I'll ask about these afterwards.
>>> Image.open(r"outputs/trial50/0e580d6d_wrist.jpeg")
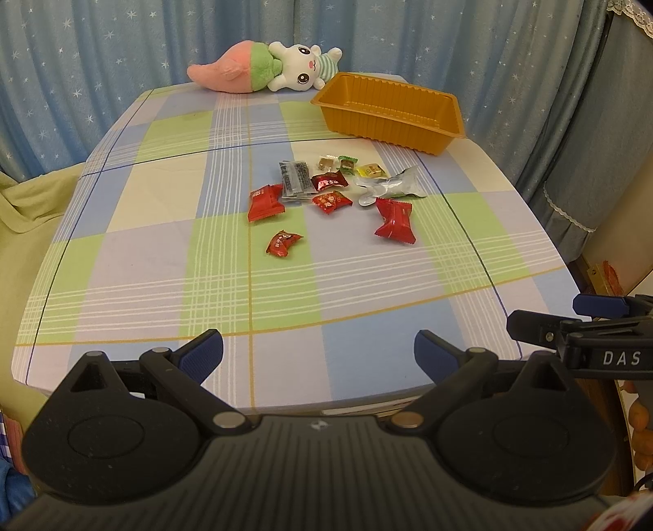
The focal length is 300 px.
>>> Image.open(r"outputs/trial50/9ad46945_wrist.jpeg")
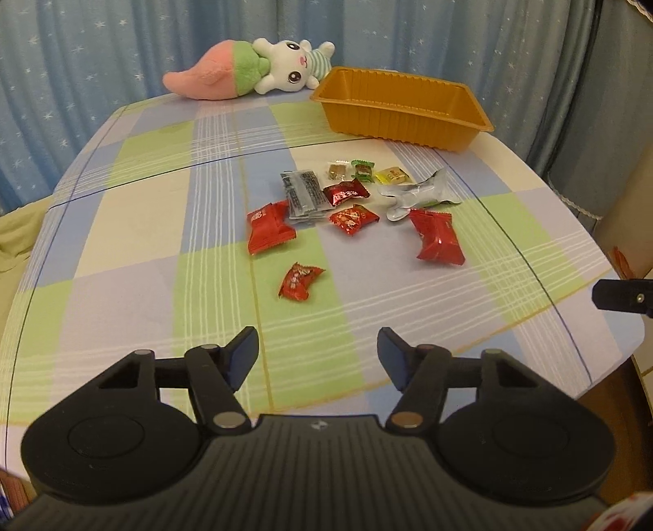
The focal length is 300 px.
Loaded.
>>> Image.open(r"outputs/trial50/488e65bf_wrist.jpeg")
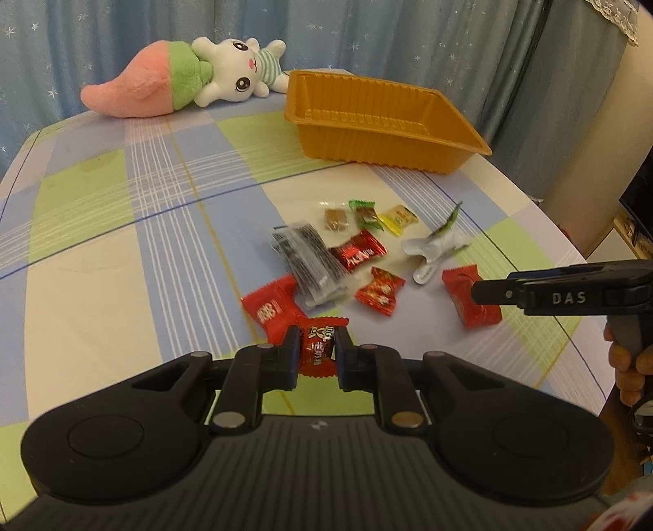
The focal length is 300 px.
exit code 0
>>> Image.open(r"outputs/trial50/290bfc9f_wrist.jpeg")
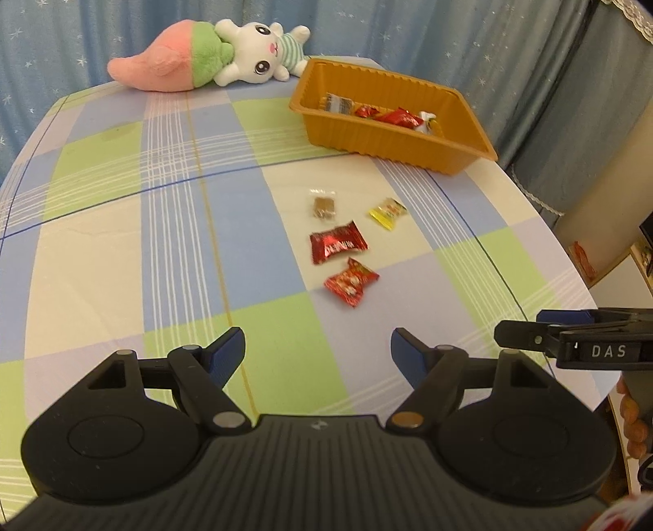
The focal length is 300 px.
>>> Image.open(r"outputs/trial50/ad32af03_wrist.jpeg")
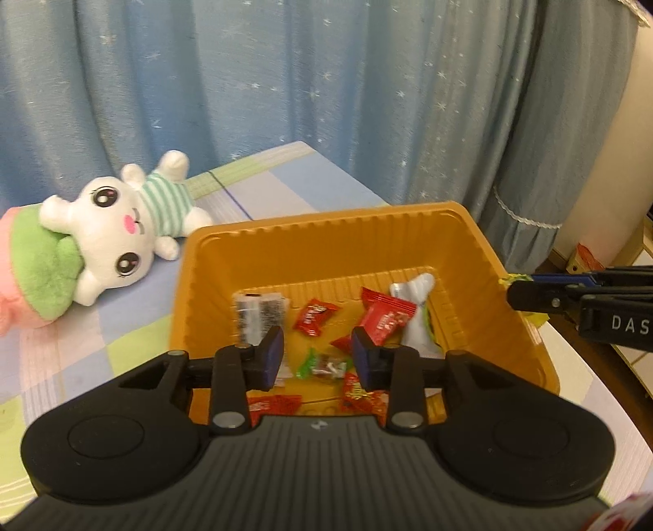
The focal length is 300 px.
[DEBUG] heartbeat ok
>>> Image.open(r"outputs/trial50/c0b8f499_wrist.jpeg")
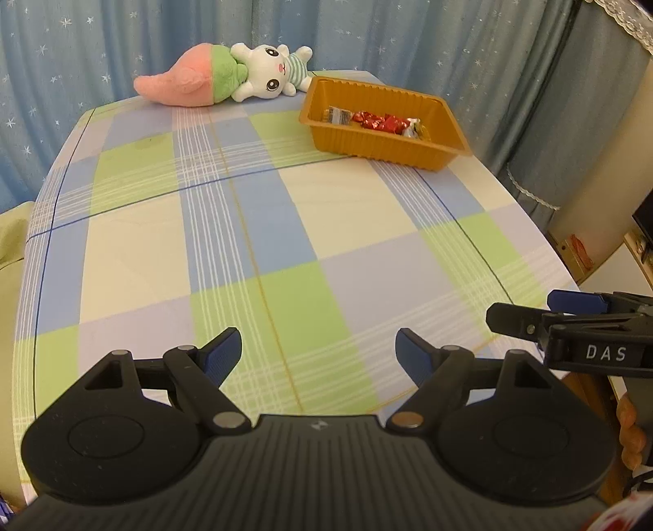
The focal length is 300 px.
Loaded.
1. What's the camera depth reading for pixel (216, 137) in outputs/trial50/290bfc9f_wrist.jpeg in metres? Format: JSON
{"result_m": 0.378}
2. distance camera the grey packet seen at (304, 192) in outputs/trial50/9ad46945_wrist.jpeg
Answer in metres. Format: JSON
{"result_m": 0.328}
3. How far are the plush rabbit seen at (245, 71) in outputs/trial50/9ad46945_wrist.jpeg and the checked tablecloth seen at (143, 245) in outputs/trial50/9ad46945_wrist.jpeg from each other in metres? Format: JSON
{"result_m": 0.412}
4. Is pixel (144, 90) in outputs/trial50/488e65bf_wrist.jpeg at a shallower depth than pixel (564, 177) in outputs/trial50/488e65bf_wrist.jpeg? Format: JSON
{"result": true}
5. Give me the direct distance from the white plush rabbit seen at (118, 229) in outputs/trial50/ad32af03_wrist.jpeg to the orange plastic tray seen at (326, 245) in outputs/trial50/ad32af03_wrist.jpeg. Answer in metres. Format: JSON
{"result_m": 0.211}
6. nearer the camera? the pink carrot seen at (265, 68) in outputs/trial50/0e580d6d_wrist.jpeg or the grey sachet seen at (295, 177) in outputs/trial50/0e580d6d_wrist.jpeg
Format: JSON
{"result": "grey sachet"}
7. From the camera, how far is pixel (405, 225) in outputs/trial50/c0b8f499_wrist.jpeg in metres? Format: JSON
{"result_m": 0.399}
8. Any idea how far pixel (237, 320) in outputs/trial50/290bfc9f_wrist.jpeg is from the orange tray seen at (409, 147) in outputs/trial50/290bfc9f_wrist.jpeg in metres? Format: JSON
{"result_m": 0.289}
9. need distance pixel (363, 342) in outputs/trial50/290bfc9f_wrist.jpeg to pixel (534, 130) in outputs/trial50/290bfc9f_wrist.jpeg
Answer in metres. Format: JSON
{"result_m": 1.356}
